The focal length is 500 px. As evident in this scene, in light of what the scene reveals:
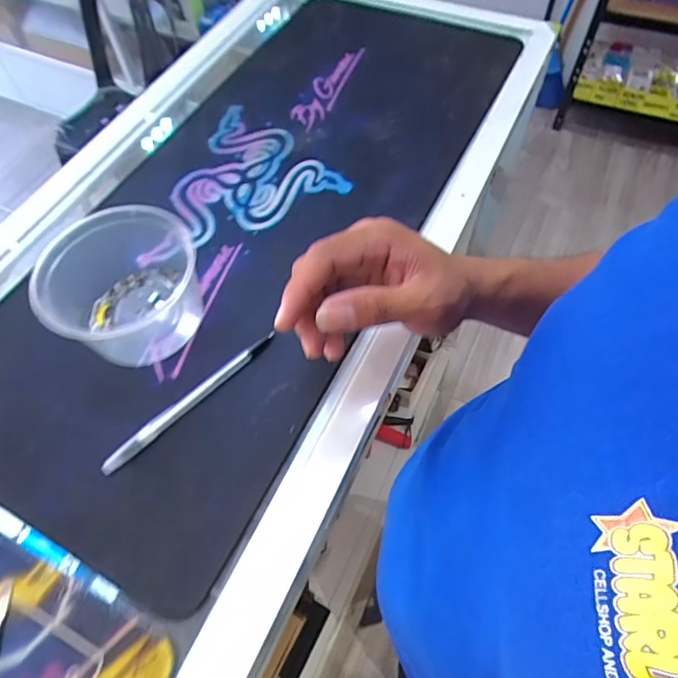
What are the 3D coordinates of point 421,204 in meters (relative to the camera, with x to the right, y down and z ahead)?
(0.077, -0.126, 0.463)

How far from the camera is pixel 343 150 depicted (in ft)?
1.645

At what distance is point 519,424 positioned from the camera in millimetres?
250

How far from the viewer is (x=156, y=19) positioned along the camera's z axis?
1165 mm

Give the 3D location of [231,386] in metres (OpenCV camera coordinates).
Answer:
(-0.082, 0.036, 0.376)

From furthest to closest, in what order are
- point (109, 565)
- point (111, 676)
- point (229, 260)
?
point (229, 260), point (109, 565), point (111, 676)

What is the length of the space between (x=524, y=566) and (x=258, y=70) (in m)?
0.631

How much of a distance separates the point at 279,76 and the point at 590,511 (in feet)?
2.019

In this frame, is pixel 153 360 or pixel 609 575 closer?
pixel 609 575

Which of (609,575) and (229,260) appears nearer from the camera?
(609,575)

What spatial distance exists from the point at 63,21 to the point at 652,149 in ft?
6.502

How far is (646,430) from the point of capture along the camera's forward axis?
0.579 ft

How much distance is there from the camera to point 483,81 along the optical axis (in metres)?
0.581

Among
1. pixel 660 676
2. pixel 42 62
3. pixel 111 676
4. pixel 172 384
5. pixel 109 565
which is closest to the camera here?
pixel 660 676

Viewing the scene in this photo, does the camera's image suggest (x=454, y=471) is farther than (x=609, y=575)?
Yes

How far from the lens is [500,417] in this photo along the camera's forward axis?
0.274m

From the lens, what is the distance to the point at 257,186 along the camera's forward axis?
48.0 cm

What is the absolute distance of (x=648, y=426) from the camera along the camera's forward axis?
0.176m

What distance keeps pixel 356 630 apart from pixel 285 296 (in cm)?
116.7

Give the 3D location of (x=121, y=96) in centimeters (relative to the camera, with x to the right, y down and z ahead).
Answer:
(-60.9, -67.8, 138.4)

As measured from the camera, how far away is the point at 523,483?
0.747 ft

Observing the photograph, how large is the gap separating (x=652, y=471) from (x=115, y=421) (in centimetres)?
33.8

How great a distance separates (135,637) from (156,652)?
0.66 inches
